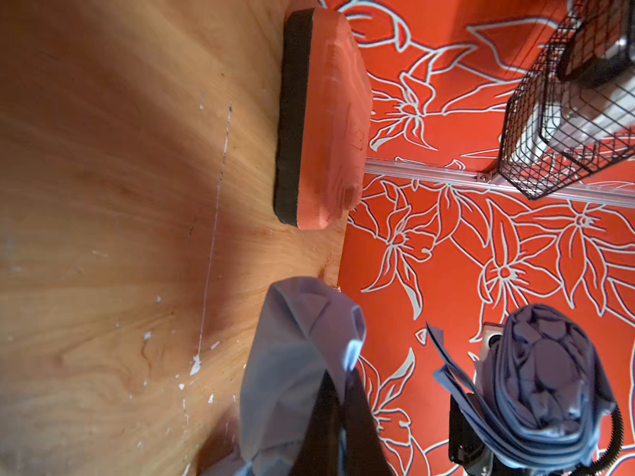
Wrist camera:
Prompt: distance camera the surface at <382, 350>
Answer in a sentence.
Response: It's 0.762 meters away.

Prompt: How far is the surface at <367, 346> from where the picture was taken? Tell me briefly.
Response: About 0.774 meters from the camera.

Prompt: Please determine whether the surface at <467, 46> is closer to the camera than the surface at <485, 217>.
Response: Yes

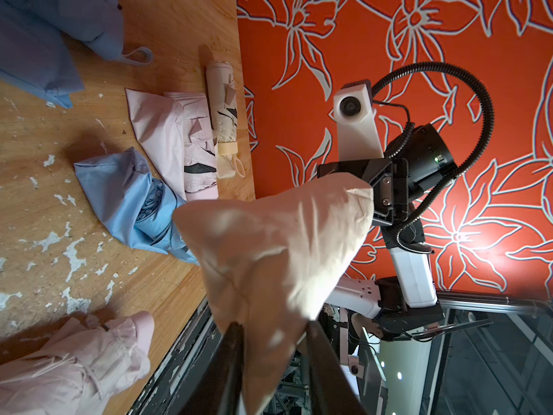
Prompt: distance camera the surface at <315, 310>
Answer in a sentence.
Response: It's 0.095 meters away.

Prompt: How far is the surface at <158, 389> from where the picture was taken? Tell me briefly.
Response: About 0.324 meters from the camera.

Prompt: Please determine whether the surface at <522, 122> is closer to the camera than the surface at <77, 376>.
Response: No

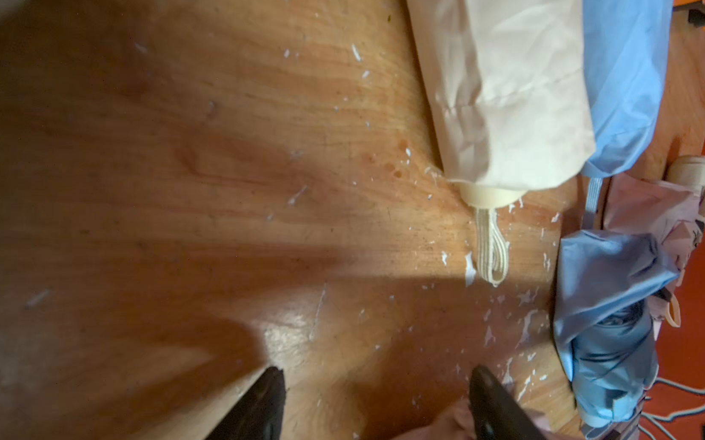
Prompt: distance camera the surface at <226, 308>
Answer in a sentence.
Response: It's 0.097 meters away.

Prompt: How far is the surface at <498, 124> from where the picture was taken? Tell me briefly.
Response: About 0.090 meters from the camera.

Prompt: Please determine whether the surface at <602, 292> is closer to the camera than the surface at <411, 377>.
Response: No

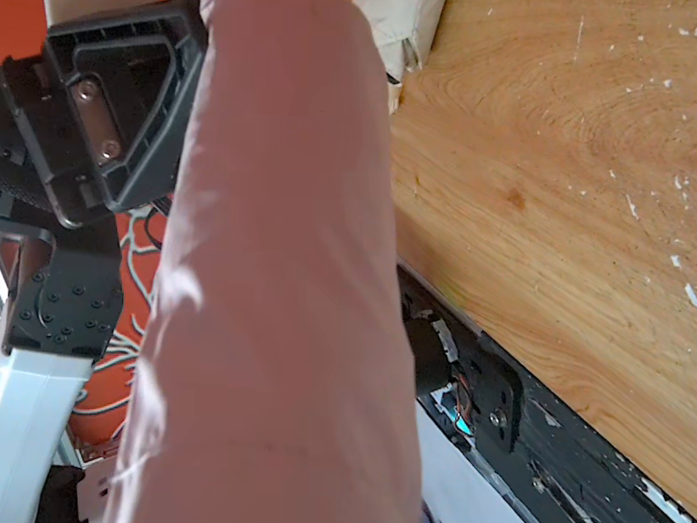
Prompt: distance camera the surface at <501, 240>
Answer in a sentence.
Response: It's 0.414 meters away.

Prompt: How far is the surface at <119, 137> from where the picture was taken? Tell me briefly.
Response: About 0.211 meters from the camera.

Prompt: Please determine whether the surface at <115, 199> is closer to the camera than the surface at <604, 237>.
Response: Yes

